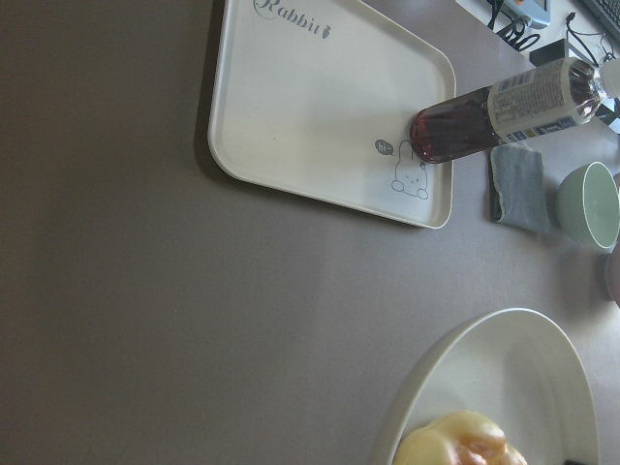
Input: distance from camera to pixel [27, 363]? (Unit: meters) No need to be exact.
Output: 0.28 m
Input: Pixel [483, 164] and pixel [66, 66]: distance? (Unit: meters) No need to be exact.
Output: 0.50 m
Input: Any idea how far pixel [153, 370] is from pixel [508, 441]? (Unit: meters) No need to be exact.
Output: 0.24 m
Input: Pixel [188, 325] — depth? (Unit: meters) No need to be exact.
Output: 0.35 m
Input: what is the distance from camera to pixel [483, 164] minus the distance to pixel [66, 66]
(Unit: meters) No need to be exact.
Output: 0.29 m
